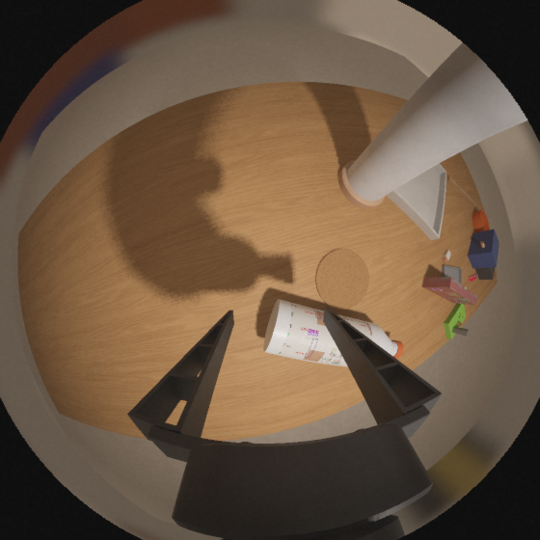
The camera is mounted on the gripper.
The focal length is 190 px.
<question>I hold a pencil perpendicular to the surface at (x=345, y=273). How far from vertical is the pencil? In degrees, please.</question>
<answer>0</answer>
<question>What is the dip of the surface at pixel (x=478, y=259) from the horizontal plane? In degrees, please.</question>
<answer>90</answer>
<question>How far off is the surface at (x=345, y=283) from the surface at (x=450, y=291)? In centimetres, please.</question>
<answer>22</answer>
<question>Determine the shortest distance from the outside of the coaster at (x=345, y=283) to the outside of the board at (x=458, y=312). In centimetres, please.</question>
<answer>26</answer>
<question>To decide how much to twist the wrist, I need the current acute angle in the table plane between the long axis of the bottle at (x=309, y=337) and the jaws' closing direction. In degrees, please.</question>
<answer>17</answer>
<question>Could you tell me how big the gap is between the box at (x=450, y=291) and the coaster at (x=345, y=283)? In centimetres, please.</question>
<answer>14</answer>
